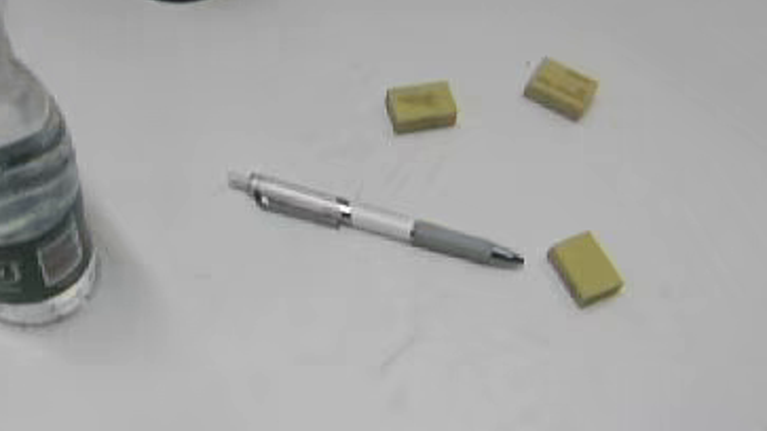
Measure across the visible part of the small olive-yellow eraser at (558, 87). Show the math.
Actual size: about 3.3 cm
Opposite edges: (532, 74), (591, 103)
Size in the image = sqrt((591 - 532)^2 + (103 - 74)^2) = 66 px
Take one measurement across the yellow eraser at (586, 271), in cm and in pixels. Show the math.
Actual size: about 3.3 cm
Opposite edges: (567, 240), (603, 297)
Size in the image = sqrt((603 - 567)^2 + (297 - 240)^2) = 67 px
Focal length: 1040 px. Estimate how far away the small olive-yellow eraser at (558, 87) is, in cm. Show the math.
Distance from the camera = focal length * actual size / size in the image = 1040 * 3.3 / 66 = 52.0 cm
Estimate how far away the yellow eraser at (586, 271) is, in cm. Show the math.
Distance from the camera = focal length * actual size / size in the image = 1040 * 3.3 / 67 = 51.2 cm
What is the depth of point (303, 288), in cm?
49.4
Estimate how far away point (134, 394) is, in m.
0.468
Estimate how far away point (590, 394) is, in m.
0.478
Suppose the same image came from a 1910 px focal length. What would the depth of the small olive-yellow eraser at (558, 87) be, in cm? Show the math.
Distance from the camera = focal length * actual size / size in the image = 1910 * 3.3 / 66 = 95.5 cm
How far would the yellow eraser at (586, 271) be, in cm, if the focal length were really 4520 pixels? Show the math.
Distance from the camera = focal length * actual size / size in the image = 4520 * 3.3 / 67 = 222.6 cm
